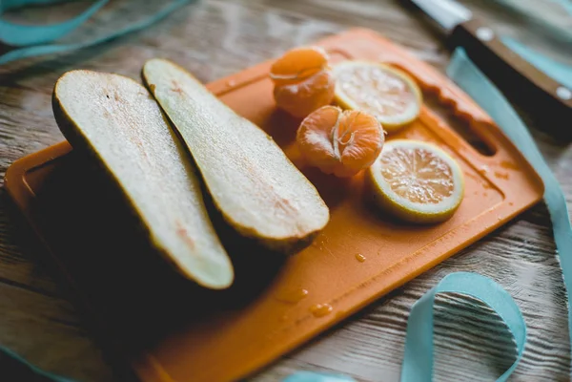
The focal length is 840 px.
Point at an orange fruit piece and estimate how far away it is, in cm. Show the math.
Position in the image: (340, 140)
Endpoints: (296, 137), (383, 142)
Size in pixels = √((383 − 296)² + (142 − 137)²) = 87 px
Real size ≈ 4.8 cm
Depth = focal length × real size / size in pixels = 840 × 4.8 / 87 = 46.3 cm
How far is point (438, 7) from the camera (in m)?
0.60
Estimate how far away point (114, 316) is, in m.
0.41
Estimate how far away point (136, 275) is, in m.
0.42
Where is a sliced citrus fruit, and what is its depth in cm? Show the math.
Position in the image: (417, 181)
Endpoints: (372, 164), (460, 200)
Size in pixels = √((460 − 372)² + (200 − 164)²) = 95 px
Real size ≈ 5.4 cm
Depth = focal length × real size / size in pixels = 840 × 5.4 / 95 = 47.7 cm
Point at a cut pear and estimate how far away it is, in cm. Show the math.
Position in the image: (144, 168)
Endpoints: (75, 71), (226, 286)
Size in pixels = √((226 − 75)² + (286 − 71)²) = 263 px
Real size ≈ 13.4 cm
Depth = focal length × real size / size in pixels = 840 × 13.4 / 263 = 42.8 cm
